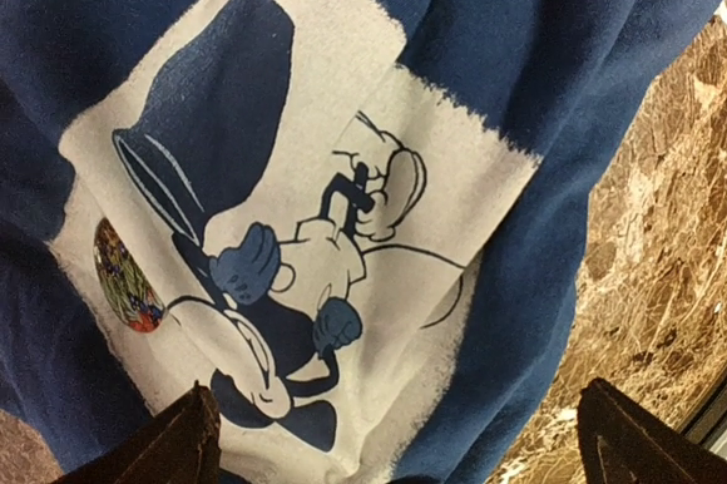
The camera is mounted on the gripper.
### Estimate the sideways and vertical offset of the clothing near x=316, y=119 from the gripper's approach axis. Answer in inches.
0.9 left, 2.3 up

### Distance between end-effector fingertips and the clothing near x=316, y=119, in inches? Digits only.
3.0

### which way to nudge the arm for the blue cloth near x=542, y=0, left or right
right

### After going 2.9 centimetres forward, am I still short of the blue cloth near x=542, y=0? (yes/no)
Yes.

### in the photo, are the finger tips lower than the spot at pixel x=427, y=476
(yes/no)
No.

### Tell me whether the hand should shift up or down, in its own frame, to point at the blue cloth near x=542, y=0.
up

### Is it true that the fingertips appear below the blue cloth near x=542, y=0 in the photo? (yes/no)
Yes.

